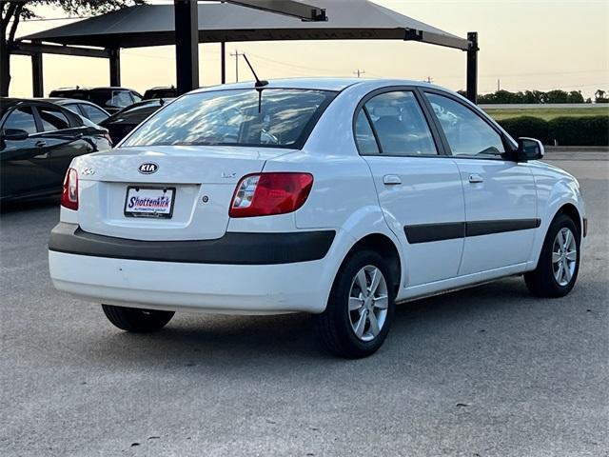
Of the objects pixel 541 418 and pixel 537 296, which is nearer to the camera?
pixel 541 418

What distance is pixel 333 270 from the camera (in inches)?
215

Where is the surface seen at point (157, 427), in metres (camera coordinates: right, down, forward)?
(-0.68, 0.91, 4.54)

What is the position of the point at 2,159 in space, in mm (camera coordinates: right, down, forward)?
(-3942, -900, 12898)

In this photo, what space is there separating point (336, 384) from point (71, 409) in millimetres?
1367

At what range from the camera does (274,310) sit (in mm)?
5301

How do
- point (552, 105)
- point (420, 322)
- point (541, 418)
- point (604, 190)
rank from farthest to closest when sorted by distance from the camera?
1. point (552, 105)
2. point (604, 190)
3. point (420, 322)
4. point (541, 418)

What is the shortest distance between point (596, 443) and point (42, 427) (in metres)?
2.51

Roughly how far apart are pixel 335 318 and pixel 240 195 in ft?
2.90

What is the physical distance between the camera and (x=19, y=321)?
6875mm

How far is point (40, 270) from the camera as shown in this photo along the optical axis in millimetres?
8969

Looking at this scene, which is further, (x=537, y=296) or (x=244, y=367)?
(x=537, y=296)

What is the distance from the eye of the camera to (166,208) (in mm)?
5441

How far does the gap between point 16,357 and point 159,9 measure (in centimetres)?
2284

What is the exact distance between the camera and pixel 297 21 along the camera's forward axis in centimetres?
2427

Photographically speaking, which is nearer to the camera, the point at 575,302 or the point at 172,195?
the point at 172,195

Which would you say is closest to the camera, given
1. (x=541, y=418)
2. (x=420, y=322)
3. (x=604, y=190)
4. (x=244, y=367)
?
(x=541, y=418)

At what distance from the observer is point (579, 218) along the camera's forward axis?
806 cm

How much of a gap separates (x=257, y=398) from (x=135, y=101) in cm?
2274

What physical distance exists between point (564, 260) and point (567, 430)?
11.4ft

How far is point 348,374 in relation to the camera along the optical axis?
17.8 feet

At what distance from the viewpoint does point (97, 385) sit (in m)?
5.26

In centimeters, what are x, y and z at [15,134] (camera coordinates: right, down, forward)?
(-383, -124, 1309)
